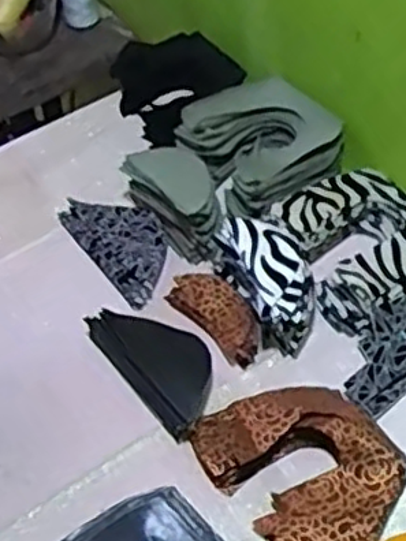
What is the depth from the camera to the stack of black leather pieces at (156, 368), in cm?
76.1
